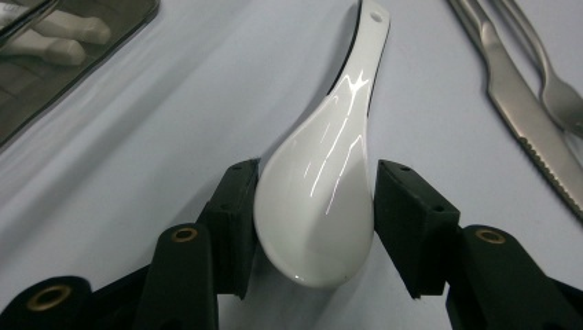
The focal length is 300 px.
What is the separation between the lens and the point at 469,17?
0.154 meters

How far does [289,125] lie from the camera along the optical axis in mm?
125

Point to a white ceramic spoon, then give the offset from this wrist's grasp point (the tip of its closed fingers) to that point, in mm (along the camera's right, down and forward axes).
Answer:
(323, 200), offset (0, 3, -22)

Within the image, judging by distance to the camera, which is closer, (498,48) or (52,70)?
(52,70)

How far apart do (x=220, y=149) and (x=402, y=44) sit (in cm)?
10.2

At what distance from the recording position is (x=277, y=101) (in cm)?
12.8

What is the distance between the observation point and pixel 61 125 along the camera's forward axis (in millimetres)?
112

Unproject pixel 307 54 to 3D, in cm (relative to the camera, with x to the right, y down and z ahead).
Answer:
(0.7, -5.1, 13.7)

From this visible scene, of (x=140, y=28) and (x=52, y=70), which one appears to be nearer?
(x=52, y=70)

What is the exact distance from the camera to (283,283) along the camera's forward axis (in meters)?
0.106

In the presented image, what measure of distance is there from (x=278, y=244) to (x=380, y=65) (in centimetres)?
9.9

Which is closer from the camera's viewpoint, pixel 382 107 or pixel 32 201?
pixel 32 201

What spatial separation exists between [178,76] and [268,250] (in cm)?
8.4

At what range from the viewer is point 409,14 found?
0.502ft

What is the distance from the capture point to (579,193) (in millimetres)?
129

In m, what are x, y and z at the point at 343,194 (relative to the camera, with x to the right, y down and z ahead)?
(0.016, 0.009, 0.094)

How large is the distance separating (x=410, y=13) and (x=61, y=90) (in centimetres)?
16.2

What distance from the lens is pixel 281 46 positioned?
0.137 meters
